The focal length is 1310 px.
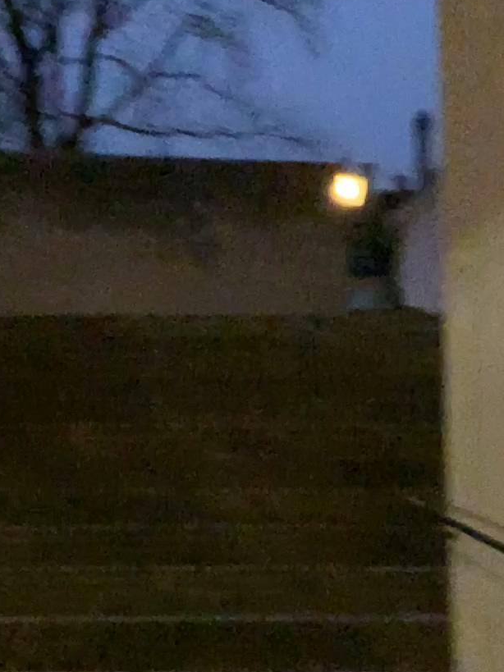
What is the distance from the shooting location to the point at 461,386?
3.81 meters

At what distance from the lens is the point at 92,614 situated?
4.80m

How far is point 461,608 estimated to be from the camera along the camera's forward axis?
381 cm

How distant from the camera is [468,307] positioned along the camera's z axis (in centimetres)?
377

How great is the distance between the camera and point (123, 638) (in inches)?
182

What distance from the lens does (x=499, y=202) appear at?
3605 millimetres
